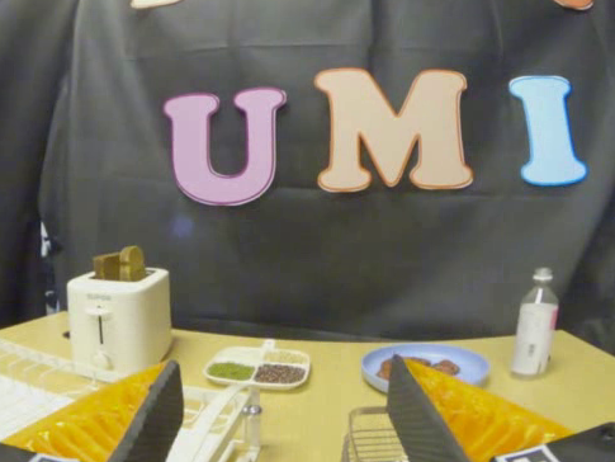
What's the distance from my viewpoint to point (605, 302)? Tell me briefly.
Around 34.5 inches.
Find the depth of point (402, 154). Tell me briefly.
37.3 inches, roughly.
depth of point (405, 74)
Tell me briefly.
That's 36.9 inches.
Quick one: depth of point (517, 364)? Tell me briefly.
Roughly 22.8 inches.
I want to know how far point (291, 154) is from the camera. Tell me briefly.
I'd say 37.8 inches.
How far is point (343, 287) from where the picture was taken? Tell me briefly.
I'd say 38.4 inches.
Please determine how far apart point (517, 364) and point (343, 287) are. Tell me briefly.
Somewhere around 19.0 inches.
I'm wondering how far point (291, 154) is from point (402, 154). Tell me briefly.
I get 10.4 inches.
